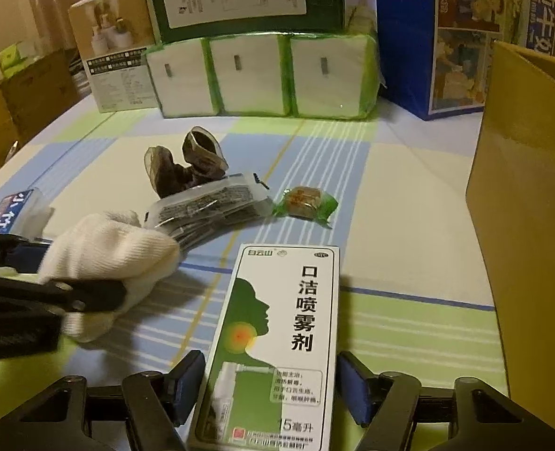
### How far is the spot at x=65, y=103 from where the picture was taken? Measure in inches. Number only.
43.9

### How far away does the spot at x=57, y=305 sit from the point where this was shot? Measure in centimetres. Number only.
12.9

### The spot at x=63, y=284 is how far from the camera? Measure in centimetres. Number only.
14.4

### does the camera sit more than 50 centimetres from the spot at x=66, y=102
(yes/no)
Yes

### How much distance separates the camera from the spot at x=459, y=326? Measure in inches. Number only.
6.8

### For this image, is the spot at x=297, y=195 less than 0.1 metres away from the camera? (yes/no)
No

